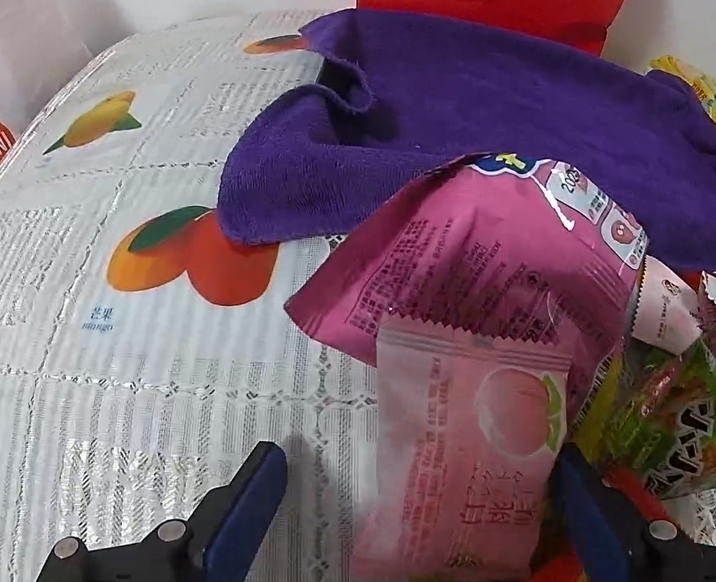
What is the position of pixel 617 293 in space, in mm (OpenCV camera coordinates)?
(76, -1, 102)

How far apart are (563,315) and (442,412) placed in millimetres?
45

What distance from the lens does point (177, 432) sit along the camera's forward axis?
12.1 cm

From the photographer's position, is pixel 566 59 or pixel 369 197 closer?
pixel 369 197

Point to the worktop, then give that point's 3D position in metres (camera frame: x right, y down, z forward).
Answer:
[95,383], at (-0.103, 0.031, 0.129)

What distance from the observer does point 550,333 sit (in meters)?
0.102

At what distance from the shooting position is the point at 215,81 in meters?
0.257

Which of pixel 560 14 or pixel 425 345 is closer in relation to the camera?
pixel 425 345

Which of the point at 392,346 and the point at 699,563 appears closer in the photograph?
the point at 699,563

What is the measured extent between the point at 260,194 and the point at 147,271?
0.197 feet

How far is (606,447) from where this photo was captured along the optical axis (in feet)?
0.309

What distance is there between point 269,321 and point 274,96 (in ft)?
0.555

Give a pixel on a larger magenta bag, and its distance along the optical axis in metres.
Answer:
[478,259], 0.102 metres

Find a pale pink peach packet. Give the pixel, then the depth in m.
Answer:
(464, 464), 0.088 m

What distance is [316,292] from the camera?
0.101 metres

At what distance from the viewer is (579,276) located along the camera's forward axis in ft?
0.329

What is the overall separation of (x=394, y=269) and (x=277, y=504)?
7.2 centimetres

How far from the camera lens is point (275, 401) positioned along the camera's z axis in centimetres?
12.8

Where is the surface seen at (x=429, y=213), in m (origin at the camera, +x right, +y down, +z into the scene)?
(0.019, -0.021, 0.107)

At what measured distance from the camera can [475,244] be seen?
0.103 m
